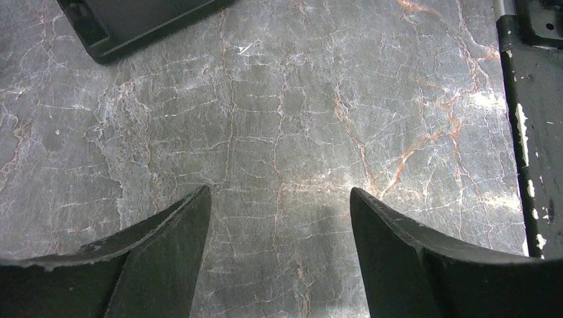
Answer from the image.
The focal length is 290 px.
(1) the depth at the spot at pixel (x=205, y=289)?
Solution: 16.0 cm
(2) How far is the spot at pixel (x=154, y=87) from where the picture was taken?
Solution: 19.0 cm
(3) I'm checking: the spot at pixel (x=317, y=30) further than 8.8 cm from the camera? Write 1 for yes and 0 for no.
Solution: 1
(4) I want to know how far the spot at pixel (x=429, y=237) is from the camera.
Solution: 8.5 cm
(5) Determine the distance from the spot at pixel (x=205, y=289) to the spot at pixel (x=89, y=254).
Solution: 10.3 cm
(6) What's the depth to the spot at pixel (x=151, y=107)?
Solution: 18.6 cm
